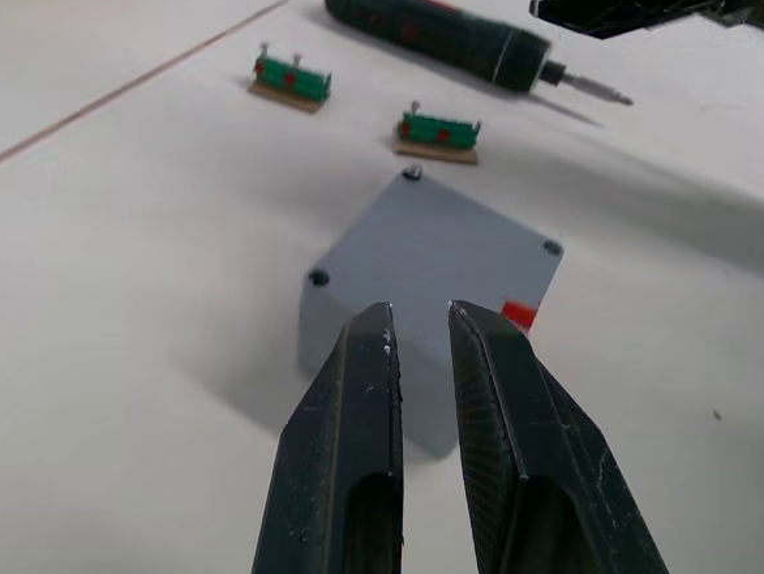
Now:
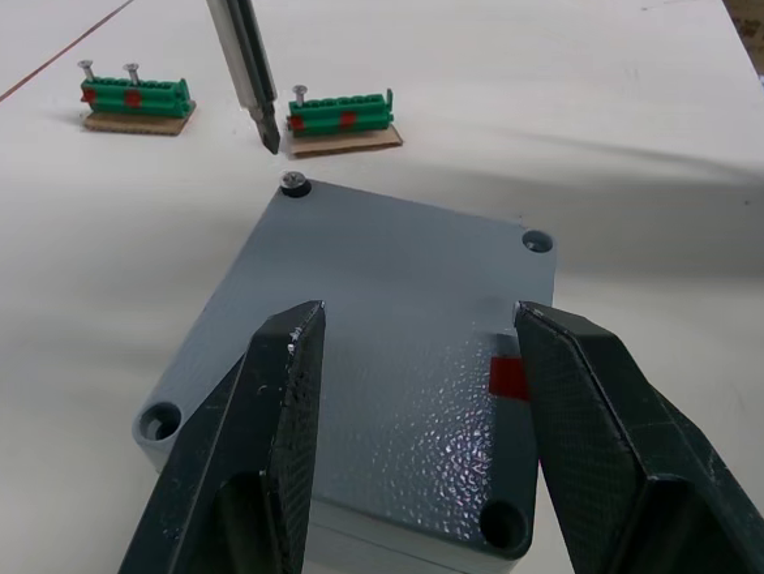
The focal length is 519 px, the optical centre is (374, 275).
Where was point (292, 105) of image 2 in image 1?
[406, 114]
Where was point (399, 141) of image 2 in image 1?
[475, 161]
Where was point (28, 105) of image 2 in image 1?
[209, 63]
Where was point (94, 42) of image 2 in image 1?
[261, 25]
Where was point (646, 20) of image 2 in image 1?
[700, 116]
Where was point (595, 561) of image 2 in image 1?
on the gripper
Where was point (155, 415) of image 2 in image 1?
[316, 272]
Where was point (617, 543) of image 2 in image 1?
on the gripper
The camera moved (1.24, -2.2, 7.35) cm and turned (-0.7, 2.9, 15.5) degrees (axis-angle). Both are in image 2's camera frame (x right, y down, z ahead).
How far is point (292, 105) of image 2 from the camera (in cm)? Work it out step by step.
In image 1: (406, 114)
Lens distortion: small
Corrected for the turn = (406, 114) rotated by (0.7, -2.9, -15.5) degrees = (335, 108)
Shift in x = 335 − 292 = 43 px
Pixels from centre = 335 − 374 = -39 px
Depth = (focal length × move right − pixels from centre × move ahead) / shift = (519 × 1.24 − (-39) × 7.35) / 43 = (643.56 − (-286.65)) / 43 = 930.21 / 43 = 21.6 cm
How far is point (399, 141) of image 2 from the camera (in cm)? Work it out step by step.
In image 1: (475, 161)
Lens distortion: small
Corrected for the turn = (475, 161) rotated by (0.7, -2.9, -15.5) degrees = (414, 136)
Shift in x = 414 − 399 = 15 px
Pixels from centre = 414 − 374 = 40 px
Depth = (focal length × move right − pixels from centre × move ahead) / shift = (519 × 1.24 − 40 × 7.35) / 15 = (643.56 − 294) / 15 = 349.56 / 15 = 23.3 cm
